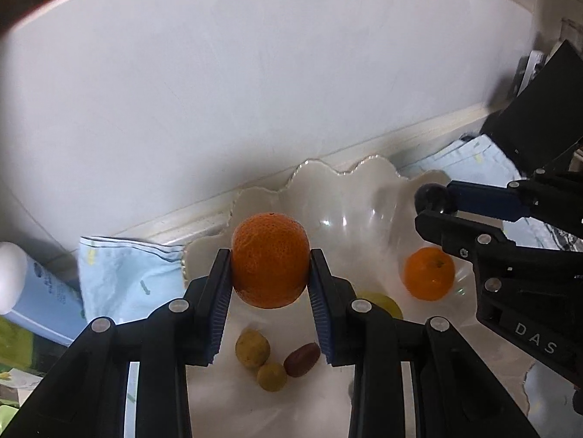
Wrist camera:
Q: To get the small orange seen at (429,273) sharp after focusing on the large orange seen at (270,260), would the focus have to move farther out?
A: yes
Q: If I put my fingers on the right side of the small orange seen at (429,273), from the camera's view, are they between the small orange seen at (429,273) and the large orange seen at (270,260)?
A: no
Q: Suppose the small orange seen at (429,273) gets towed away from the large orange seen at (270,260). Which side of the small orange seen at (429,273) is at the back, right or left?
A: left
